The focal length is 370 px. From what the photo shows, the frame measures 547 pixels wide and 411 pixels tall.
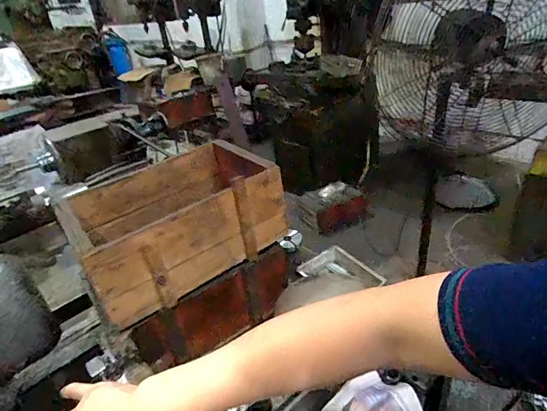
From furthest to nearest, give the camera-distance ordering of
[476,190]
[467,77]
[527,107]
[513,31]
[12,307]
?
[476,190]
[527,107]
[467,77]
[513,31]
[12,307]

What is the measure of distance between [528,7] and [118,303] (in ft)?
3.989

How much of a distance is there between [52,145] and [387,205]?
6.222ft

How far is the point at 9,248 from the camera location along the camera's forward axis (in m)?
1.117

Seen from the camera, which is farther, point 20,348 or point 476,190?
point 476,190

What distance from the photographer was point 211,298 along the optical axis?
2.295 feet

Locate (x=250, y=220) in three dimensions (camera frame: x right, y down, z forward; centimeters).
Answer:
(-4.2, 2.8, 68.5)

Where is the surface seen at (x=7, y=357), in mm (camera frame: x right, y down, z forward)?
(-410, 234, 571)

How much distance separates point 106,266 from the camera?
52.9cm

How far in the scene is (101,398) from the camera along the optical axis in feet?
1.126

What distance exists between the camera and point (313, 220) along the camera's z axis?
2.418 meters

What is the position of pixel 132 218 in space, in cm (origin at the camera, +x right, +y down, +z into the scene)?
(-29.6, 2.7, 77.6)

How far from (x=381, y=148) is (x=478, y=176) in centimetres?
56.1

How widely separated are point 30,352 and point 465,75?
1.366m

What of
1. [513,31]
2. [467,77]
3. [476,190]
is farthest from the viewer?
[476,190]

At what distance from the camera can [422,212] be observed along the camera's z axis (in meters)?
2.043

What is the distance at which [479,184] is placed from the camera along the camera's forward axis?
6.966ft

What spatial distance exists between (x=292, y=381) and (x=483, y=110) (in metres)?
1.920

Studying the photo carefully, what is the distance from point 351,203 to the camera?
7.715 ft

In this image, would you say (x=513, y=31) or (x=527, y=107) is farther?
(x=527, y=107)

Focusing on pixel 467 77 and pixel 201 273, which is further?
pixel 467 77

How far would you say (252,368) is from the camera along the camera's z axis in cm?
30.6

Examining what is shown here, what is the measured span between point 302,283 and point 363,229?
1.713 meters
